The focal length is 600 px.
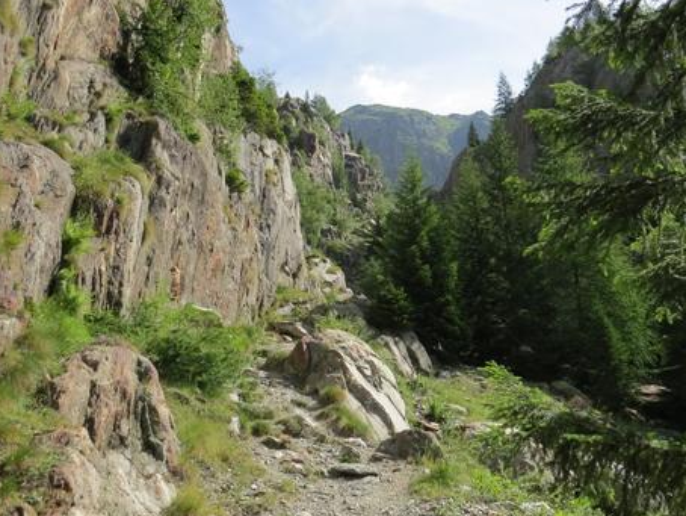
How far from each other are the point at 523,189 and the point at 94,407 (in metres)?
6.46

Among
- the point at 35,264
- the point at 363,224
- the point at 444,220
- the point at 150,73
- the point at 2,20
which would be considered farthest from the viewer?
the point at 363,224

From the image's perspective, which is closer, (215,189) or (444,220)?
(215,189)

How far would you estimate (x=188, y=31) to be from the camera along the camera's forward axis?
63.5 feet

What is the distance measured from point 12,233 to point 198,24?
12.9m

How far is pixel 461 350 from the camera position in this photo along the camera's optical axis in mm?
27313

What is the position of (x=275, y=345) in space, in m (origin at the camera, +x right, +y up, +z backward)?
(-2.06, -2.69, -18.78)

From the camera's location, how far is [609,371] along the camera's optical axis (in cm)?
2261

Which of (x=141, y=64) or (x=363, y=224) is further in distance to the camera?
(x=363, y=224)

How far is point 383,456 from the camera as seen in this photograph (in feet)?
40.5

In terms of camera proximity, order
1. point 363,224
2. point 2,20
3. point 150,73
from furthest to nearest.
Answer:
point 363,224 > point 150,73 > point 2,20

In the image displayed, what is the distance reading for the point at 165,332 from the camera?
42.8 feet

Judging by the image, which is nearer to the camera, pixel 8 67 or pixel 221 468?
pixel 221 468

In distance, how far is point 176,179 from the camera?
16.3 meters

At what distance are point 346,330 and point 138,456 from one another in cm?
1309

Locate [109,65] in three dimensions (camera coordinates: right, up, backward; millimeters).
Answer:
(-6285, 5195, -16258)

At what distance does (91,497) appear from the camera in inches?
246

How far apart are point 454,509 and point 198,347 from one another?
633cm

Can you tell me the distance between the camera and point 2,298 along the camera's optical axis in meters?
8.94

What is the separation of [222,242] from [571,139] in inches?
613

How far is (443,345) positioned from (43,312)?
19645 mm

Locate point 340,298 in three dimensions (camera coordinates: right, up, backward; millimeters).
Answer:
(-85, -2159, -32185)

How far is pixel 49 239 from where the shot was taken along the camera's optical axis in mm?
10527
